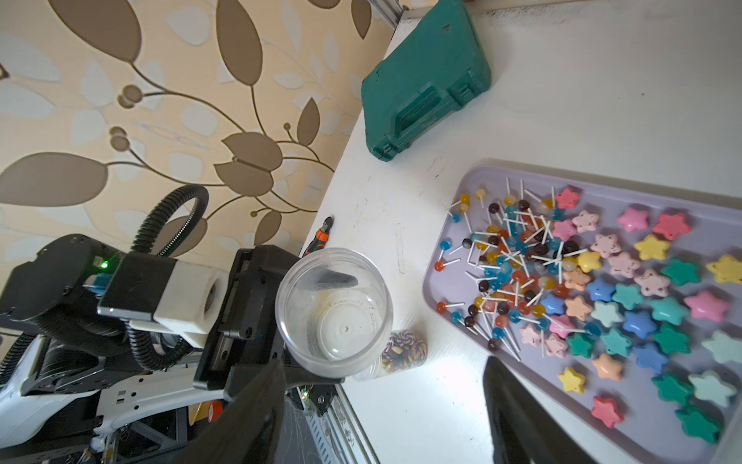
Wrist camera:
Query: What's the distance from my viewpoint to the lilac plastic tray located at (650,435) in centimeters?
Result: 23.2
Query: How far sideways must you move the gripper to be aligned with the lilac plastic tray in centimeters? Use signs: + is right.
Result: +24.3
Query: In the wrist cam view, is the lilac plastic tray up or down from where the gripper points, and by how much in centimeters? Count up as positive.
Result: -17.3
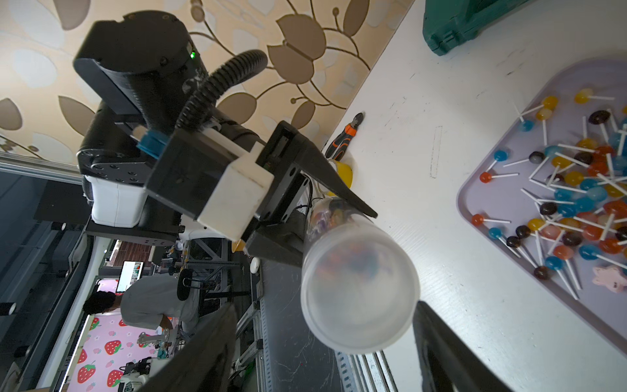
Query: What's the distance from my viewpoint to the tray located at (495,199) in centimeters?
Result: 30.0
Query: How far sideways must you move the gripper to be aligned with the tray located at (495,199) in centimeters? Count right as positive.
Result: +23.8
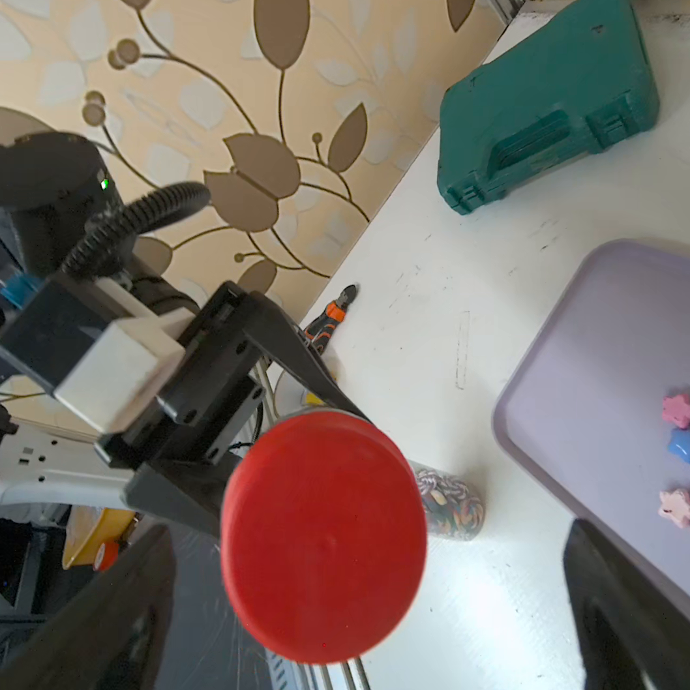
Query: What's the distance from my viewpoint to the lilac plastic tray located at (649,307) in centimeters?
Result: 37.4
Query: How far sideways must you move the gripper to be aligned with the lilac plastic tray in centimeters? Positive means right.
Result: +24.5
